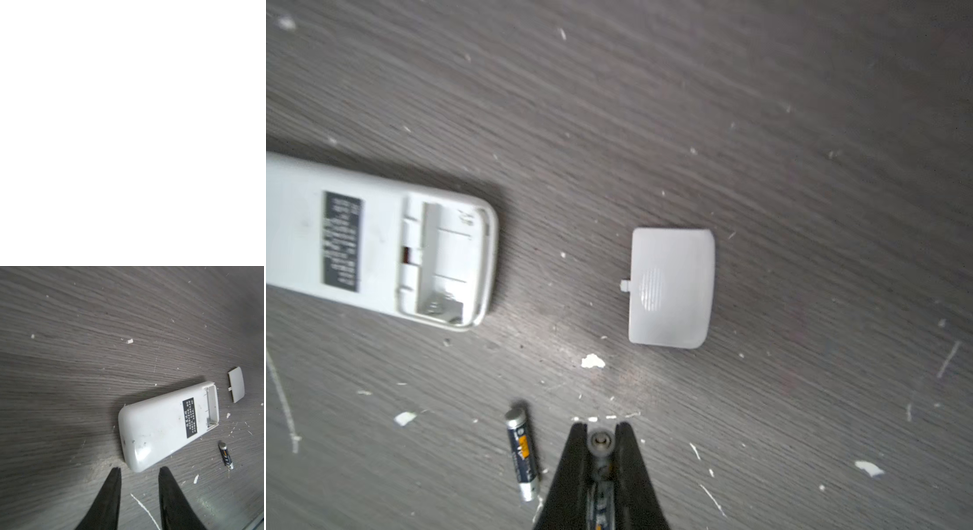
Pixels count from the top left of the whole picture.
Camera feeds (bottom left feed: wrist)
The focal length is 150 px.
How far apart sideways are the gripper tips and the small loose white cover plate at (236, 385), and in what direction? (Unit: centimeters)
right by 15.8
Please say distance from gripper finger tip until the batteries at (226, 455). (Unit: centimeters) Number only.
18.1
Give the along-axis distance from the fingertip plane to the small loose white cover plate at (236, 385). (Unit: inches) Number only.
5.9
